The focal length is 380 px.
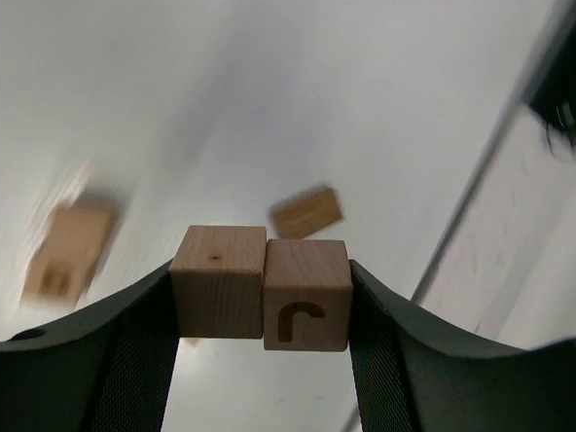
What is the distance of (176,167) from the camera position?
29.3 cm

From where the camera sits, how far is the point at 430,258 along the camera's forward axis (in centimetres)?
39.2

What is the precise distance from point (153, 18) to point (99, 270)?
0.624 feet

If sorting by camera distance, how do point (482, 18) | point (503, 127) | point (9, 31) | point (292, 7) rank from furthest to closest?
point (503, 127) > point (482, 18) > point (292, 7) > point (9, 31)

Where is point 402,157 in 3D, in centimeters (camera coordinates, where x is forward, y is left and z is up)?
(35.9, -10.7, 5.5)

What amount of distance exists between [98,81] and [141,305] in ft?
0.74

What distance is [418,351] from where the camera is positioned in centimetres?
6.5

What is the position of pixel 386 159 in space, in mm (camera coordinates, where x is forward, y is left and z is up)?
(353, -91, 52)

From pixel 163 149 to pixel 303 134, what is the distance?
0.11 m

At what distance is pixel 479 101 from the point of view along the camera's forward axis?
376 millimetres

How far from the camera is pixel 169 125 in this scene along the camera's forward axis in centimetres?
28.5

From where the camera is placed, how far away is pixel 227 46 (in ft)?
0.95

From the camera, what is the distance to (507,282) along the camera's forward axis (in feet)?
1.43

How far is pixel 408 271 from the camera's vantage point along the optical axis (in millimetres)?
386

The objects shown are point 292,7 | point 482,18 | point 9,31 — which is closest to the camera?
point 9,31

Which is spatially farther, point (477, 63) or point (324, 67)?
point (477, 63)

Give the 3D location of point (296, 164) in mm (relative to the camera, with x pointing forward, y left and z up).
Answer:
(325, -7, 43)

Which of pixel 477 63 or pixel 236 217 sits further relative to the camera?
pixel 477 63

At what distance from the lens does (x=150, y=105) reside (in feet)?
0.91

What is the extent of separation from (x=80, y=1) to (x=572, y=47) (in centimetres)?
45.4

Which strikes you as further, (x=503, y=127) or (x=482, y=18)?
(x=503, y=127)

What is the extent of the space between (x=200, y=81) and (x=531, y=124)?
338 mm

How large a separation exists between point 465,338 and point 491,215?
0.38 m
